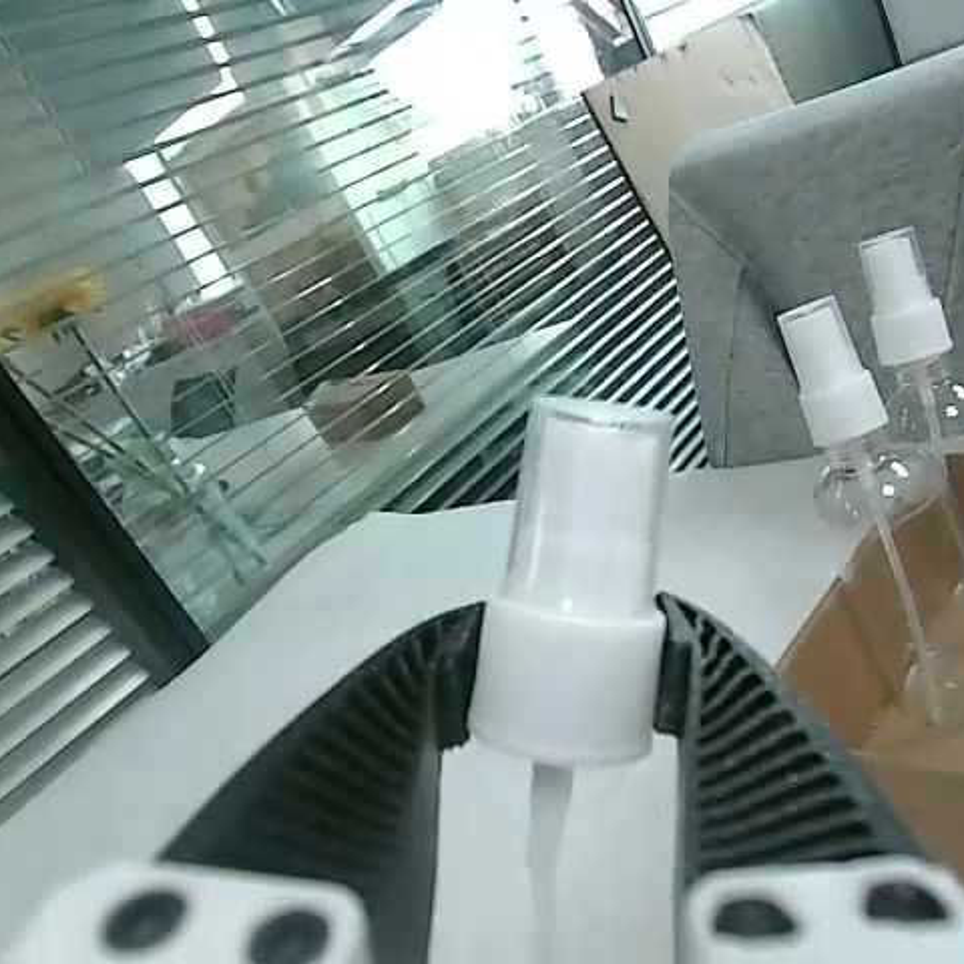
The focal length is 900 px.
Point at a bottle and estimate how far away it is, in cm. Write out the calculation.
Position in the image: (882, 487)
Opposite edges: (846, 530), (946, 494)
Span in pixels = sqrt((946 - 846)**2 + (530 - 494)**2) = 106 px
Real span ~ 3.2 cm
Distance = focal length * real span / span in pixels = 900 * 3.2 / 106 = 27.2 cm
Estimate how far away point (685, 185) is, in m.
0.48
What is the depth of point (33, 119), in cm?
68.4
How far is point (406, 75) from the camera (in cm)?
96.3
